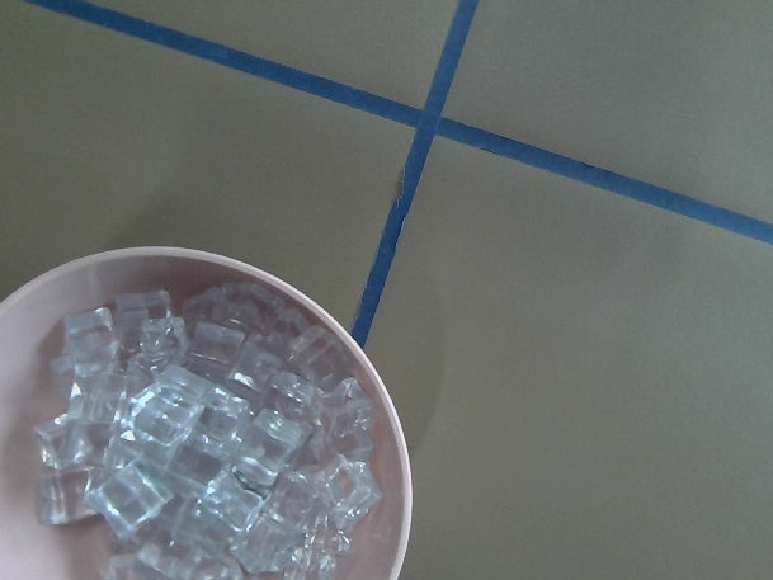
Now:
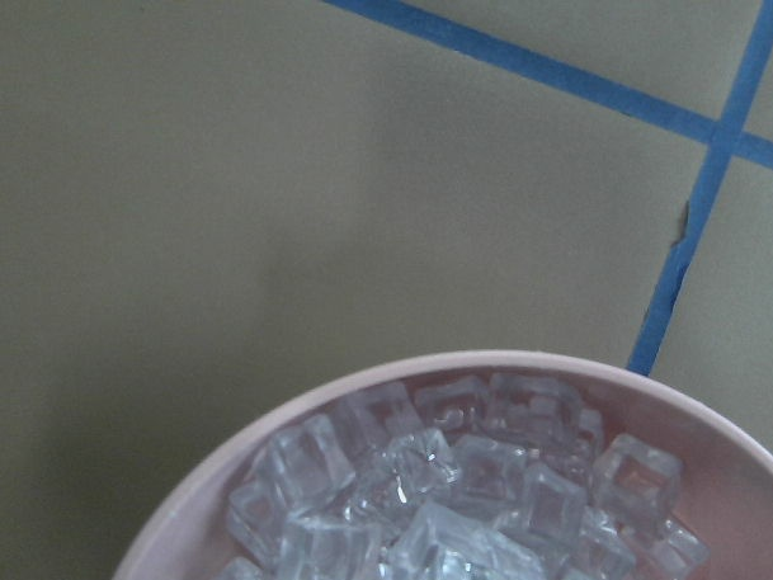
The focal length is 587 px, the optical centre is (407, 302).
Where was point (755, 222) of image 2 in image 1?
[454, 183]
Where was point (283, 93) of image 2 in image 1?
[114, 102]
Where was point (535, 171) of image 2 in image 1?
[290, 151]
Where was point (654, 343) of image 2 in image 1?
[383, 273]
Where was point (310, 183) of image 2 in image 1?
[134, 164]
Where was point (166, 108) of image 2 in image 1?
[37, 116]
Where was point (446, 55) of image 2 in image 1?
[224, 71]
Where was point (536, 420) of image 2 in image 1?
[250, 314]
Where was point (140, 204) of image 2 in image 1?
[21, 182]
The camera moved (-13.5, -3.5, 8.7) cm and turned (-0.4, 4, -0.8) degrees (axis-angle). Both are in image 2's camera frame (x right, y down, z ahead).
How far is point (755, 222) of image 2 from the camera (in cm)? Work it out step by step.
In image 1: (454, 183)
Lens distortion: small
Corrected for the turn = (454, 183) rotated by (0.4, -4, 0.8) degrees = (415, 180)
Shift in x = 415 - 755 = -340 px
Pixels from centre = 415 - 407 = 8 px
Depth = (focal length · move right - pixels from centre · move ahead) / shift = (587 · (-13.5) - 8 · 8.7) / (-340) = (-7924.5 - 69.6) / (-340) = -7994.1 / (-340) = 23.5 cm
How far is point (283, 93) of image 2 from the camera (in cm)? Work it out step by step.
In image 1: (114, 102)
Lens distortion: small
Corrected for the turn = (114, 102) rotated by (0.4, -4, 0.8) degrees = (63, 85)
Shift in x = 63 - 283 = -220 px
Pixels from centre = 63 - 407 = -344 px
Depth = (focal length · move right - pixels from centre · move ahead) / shift = (587 · (-13.5) - (-344) · 8.7) / (-220) = (-7924.5 - (-2992.8)) / (-220) = -4931.7 / (-220) = 22.4 cm
